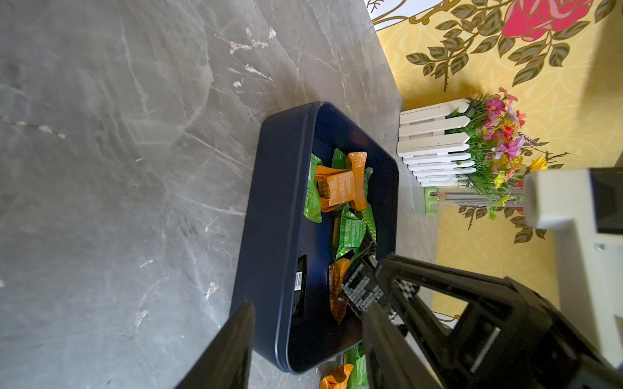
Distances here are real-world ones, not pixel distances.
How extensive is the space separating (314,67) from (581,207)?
0.795 feet

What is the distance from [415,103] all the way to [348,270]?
1.491ft

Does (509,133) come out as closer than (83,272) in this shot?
No

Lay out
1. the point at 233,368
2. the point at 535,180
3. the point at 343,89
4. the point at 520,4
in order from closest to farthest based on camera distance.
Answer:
the point at 233,368 < the point at 535,180 < the point at 343,89 < the point at 520,4

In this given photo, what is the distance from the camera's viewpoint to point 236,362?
7.5 centimetres

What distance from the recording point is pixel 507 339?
0.126 metres

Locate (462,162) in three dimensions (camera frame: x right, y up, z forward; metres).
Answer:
(0.293, 0.059, 0.462)

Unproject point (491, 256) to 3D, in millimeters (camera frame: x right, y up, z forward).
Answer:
(537, -171, 721)

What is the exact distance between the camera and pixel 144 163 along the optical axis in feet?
0.447

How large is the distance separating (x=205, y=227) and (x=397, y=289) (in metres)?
0.145

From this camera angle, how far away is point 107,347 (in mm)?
125

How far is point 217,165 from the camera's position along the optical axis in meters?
0.173

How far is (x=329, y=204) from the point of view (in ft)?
0.844

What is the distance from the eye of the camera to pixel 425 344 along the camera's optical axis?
15.7 cm

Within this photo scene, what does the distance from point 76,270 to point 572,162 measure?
2.925 ft

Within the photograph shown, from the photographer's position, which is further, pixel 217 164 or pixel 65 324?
pixel 217 164

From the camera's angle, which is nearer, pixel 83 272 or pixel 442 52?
pixel 83 272

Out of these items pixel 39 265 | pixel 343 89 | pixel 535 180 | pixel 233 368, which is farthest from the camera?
pixel 343 89

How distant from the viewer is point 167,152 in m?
0.146

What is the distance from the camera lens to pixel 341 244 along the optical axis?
0.278 m

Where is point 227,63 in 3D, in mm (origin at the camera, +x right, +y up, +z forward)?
(-66, 97, 178)

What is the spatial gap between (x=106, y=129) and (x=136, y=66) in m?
0.040

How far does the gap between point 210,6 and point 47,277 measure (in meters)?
0.184
